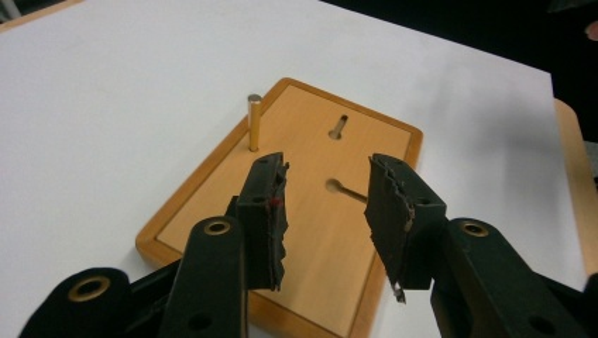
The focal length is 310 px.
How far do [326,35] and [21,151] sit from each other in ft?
0.98

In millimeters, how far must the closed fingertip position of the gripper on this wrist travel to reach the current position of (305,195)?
67

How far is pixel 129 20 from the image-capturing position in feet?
1.05

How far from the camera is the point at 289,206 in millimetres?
174

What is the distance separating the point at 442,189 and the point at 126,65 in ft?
0.93

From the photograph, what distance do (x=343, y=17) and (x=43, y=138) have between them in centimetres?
34.2

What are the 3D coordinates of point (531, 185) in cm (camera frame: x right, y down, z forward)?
(18.4, 1.3, 24.2)

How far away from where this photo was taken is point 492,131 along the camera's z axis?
27.9cm

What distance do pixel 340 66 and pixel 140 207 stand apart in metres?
0.23

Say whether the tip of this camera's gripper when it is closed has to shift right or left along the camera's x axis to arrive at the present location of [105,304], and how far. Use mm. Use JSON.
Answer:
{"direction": "left", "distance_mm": 43}

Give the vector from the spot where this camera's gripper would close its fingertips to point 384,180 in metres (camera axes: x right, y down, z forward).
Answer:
(0.016, -0.004, -0.023)

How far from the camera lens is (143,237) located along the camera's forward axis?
155 mm

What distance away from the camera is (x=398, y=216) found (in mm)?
80

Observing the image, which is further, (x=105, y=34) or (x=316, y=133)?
(x=105, y=34)

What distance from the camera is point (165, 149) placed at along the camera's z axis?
215 millimetres

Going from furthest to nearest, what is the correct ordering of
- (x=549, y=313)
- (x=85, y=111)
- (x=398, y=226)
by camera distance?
(x=85, y=111), (x=398, y=226), (x=549, y=313)

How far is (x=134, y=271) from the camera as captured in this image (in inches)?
6.32

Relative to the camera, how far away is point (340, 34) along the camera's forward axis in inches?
14.13

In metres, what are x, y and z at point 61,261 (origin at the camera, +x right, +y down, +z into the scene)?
(-0.124, 0.048, 0.159)

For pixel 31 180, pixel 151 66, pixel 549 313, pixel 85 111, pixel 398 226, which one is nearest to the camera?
pixel 549 313

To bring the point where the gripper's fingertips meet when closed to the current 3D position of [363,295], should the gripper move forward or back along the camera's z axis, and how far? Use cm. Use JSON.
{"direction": "forward", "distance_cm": 3.4}

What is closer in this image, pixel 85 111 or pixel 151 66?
pixel 85 111

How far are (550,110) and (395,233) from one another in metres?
0.34

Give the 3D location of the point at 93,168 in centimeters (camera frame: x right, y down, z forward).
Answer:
(-13.3, -0.1, 19.7)

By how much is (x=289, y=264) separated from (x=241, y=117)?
0.14 m

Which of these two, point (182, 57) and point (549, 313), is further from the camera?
point (182, 57)

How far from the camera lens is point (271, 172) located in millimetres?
90
